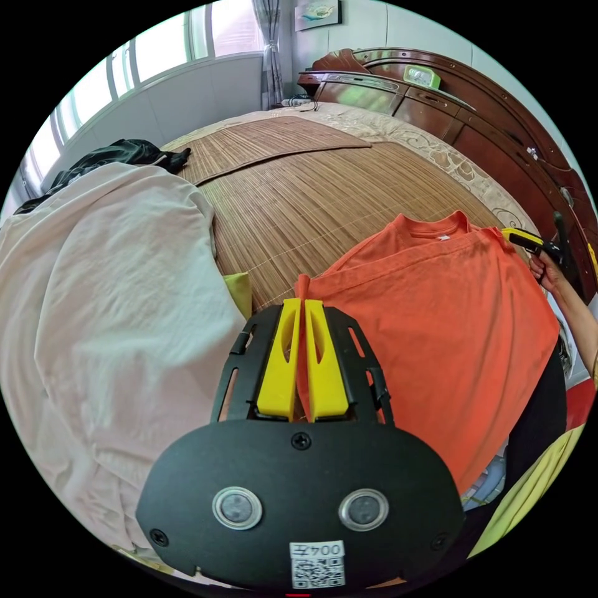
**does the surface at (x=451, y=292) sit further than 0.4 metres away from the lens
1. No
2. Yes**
1

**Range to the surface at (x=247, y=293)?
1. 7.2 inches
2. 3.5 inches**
1

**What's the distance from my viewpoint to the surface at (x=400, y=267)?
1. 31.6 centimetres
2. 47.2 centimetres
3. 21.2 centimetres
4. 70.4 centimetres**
3

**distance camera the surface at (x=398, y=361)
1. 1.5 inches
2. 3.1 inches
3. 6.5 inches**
3

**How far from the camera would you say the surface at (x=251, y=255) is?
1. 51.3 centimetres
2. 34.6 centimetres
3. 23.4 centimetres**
3

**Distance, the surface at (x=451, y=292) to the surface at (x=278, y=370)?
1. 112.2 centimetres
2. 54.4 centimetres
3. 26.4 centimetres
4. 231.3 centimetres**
3

